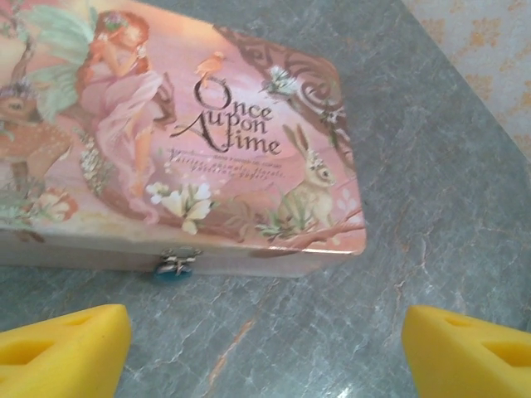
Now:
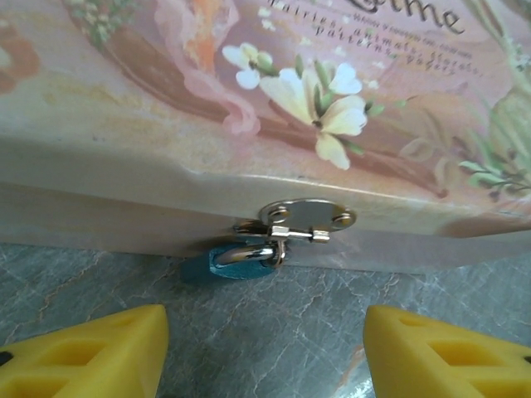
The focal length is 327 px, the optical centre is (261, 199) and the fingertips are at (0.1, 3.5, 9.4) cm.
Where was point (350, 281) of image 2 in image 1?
[245, 283]
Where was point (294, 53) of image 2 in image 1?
[179, 183]
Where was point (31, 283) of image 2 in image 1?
[60, 287]
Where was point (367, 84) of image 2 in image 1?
[213, 193]
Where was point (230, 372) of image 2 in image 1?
[167, 333]
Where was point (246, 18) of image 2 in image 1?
[158, 169]
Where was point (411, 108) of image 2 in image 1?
[235, 201]
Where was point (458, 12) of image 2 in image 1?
[280, 140]
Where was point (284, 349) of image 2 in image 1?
[200, 322]
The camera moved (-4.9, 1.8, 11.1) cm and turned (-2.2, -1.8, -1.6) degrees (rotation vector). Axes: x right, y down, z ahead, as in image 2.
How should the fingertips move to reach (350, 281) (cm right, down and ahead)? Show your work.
Match in image 1: (245, 283)
Lens distortion: small
With the camera's turn undone = (245, 283) rotated by (2.2, 1.8, 1.6) degrees = (253, 269)
Parallax in x = 253 - 350 = -97 px
Pixels from centre = 253 - 261 = -8 px
Depth = (focal length · move right - pixels from centre · move ahead) / parallax = (327 · (-4.9) - (-8) · 11.1) / (-97) = (-1602.3 - (-88.8)) / (-97) = -1513.5 / (-97) = 15.6 cm
Right of the camera = (x - centre x) · depth / focal length = (350 - 261) · 15.6 / 327 = 4.2 cm
Down from the camera = (y - centre y) · depth / focal length = (281 - 199) · 15.6 / 327 = 3.9 cm
From the fingertips = (right, down, depth) - fingertips = (4.2, 3.9, 15.6) - (0.1, 3.5, 9.4) = (4.1, 0.4, 6.2) cm
Between the fingers? no
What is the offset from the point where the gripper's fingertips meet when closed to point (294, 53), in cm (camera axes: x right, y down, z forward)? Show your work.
Match in image 1: (179, 183)
Lens distortion: small
With the camera's turn undone = (179, 183) rotated by (2.2, 1.8, 1.6) degrees = (190, 168)
Parallax in y = 168 - 53 = 115 px
Pixels from centre = 168 - 199 = -31 px
Depth = (focal length · move down - pixels from centre · move ahead) / parallax = (327 · 1.8 - (-31) · 11.1) / 115 = (588.6 - (-344.1)) / 115 = 932.7 / 115 = 8.1 cm
Right of the camera = (x - centre x) · depth / focal length = (294 - 261) · 8.1 / 327 = 0.8 cm
Down from the camera = (y - centre y) · depth / focal length = (53 - 199) · 8.1 / 327 = -3.6 cm
From the fingertips = (right, down, depth) - fingertips = (0.8, -3.6, 8.1) - (0.1, 3.5, 9.4) = (0.7, -7.1, -1.3) cm
Between the fingers? no
